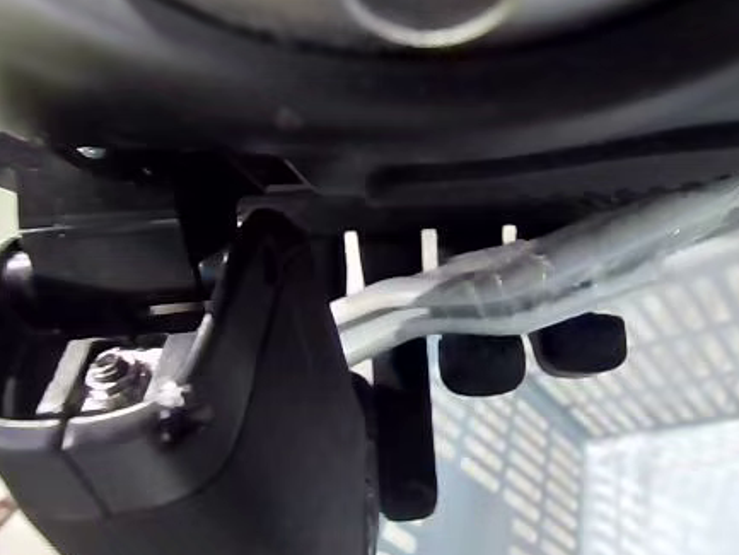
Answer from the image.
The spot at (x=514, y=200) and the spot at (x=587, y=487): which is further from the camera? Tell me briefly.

That's the spot at (x=587, y=487).

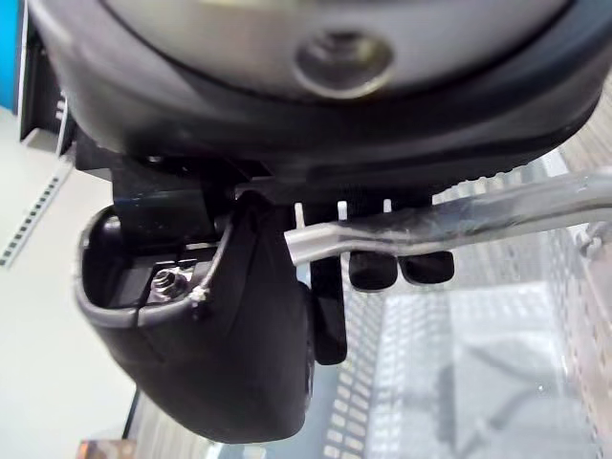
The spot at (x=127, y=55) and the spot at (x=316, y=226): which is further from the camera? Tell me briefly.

That's the spot at (x=316, y=226).

